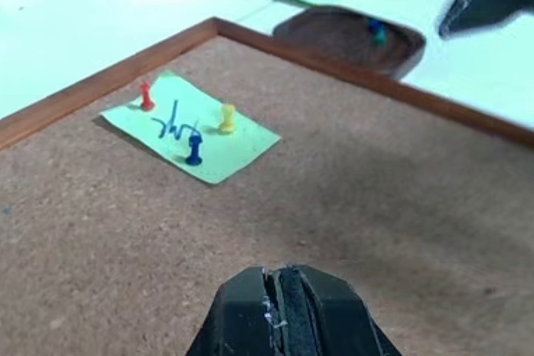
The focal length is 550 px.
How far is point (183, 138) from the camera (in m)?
0.268
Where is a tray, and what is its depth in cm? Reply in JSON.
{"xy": [350, 39], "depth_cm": 37.3}
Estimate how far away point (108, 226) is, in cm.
22.0
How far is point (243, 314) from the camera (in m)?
0.074
